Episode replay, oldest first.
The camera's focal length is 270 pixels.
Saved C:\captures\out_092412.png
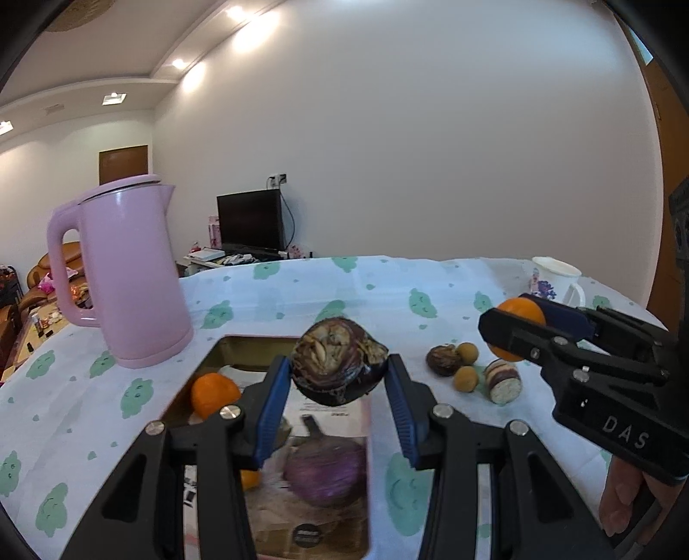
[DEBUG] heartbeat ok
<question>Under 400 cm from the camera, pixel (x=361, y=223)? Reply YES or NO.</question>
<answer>YES</answer>
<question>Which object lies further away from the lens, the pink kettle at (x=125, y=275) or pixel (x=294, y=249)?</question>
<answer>Comparing the pink kettle at (x=125, y=275) with pixel (x=294, y=249), the object at greater depth is pixel (x=294, y=249).</answer>
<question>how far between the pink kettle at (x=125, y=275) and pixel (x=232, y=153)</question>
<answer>Between the pink kettle at (x=125, y=275) and pixel (x=232, y=153), the distance is 220.9 cm.</answer>
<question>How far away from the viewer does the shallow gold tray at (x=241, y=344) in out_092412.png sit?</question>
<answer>In camera coordinates, the shallow gold tray at (x=241, y=344) in out_092412.png has a depth of 25.7 cm.</answer>
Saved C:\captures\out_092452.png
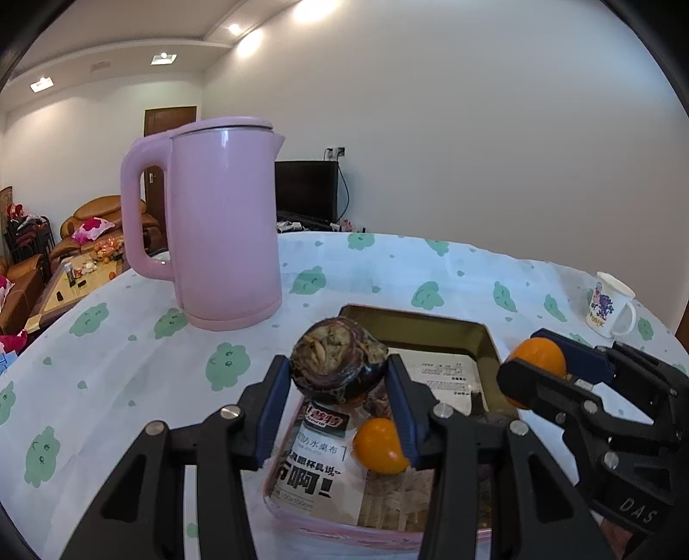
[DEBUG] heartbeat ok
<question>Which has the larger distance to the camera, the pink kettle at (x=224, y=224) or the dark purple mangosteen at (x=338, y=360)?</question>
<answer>Looking at the pink kettle at (x=224, y=224) and the dark purple mangosteen at (x=338, y=360), the one further back is the pink kettle.</answer>
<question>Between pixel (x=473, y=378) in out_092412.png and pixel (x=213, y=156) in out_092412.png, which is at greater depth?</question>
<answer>From the camera's viewpoint, the farther of pixel (x=473, y=378) in out_092412.png and pixel (x=213, y=156) in out_092412.png is pixel (x=213, y=156) in out_092412.png.</answer>
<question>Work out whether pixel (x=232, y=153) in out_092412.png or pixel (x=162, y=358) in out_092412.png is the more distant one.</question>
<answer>Of pixel (x=232, y=153) in out_092412.png and pixel (x=162, y=358) in out_092412.png, the more distant from the viewpoint is pixel (x=232, y=153) in out_092412.png.</answer>
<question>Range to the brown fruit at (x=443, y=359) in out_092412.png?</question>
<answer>Looking through the camera, the brown fruit at (x=443, y=359) in out_092412.png is about 25.3 cm away.</answer>
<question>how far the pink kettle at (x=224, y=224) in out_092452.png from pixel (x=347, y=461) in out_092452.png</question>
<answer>In the real scene, the pink kettle at (x=224, y=224) in out_092452.png and pixel (x=347, y=461) in out_092452.png are separated by 23.4 cm, point to point.</answer>
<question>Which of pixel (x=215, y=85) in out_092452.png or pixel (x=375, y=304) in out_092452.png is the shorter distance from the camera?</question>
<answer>Between pixel (x=375, y=304) in out_092452.png and pixel (x=215, y=85) in out_092452.png, the nearer to the camera turns out to be pixel (x=375, y=304) in out_092452.png.</answer>
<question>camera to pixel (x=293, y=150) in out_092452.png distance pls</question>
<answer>Pixel (x=293, y=150) in out_092452.png appears at a camera distance of 196.6 cm.</answer>
